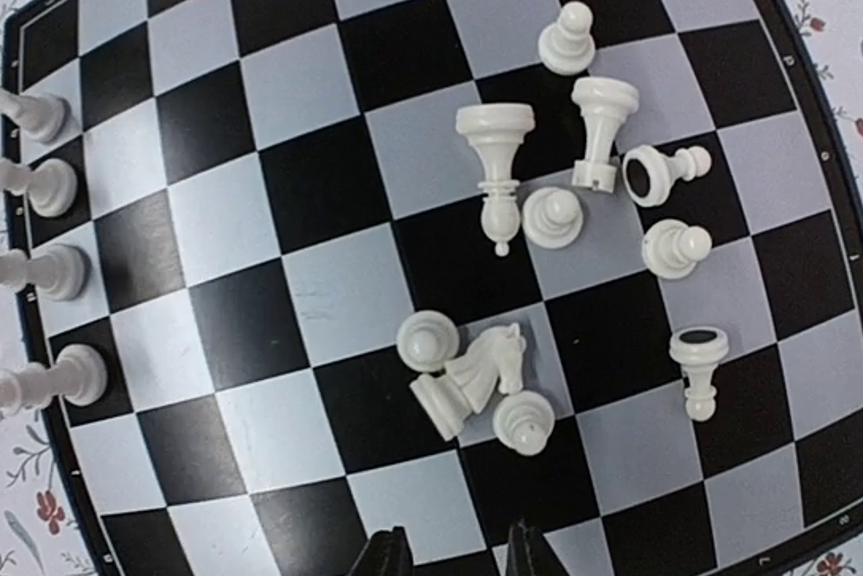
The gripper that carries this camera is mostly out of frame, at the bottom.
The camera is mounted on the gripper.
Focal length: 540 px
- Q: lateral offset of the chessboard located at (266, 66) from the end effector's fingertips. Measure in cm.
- 5.5 centimeters left
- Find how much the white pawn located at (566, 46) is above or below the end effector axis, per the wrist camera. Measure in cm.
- 8.5 centimeters up
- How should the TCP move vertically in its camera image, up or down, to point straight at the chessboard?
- Up
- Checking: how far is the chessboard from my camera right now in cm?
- 14.8 centimeters
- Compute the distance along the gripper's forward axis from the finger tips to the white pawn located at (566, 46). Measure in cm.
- 8.4 centimeters
